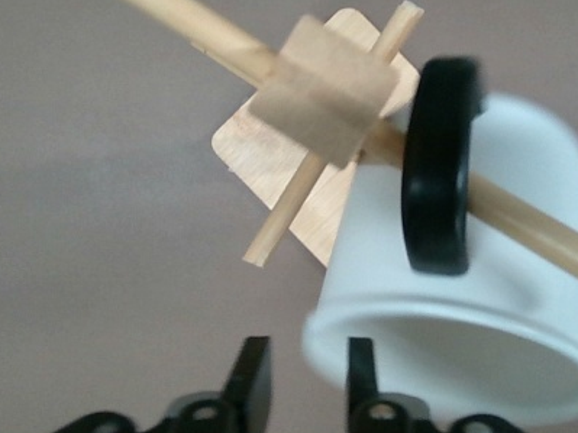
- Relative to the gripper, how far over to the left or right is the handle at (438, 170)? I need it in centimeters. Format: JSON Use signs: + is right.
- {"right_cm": 3.3}
